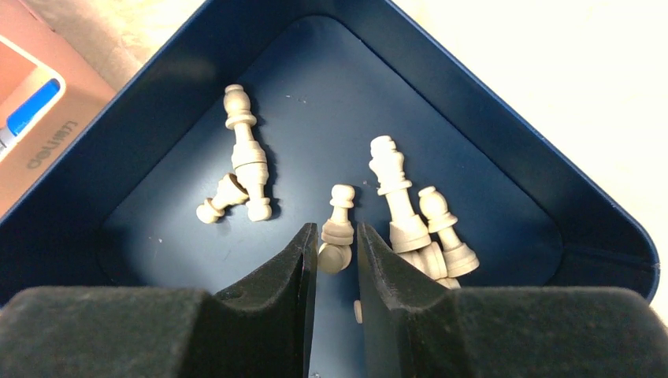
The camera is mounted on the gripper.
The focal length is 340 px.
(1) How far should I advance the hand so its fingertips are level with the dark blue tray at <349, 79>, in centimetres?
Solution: Around 7.4cm to go.
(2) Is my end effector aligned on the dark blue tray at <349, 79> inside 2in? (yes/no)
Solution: Yes.
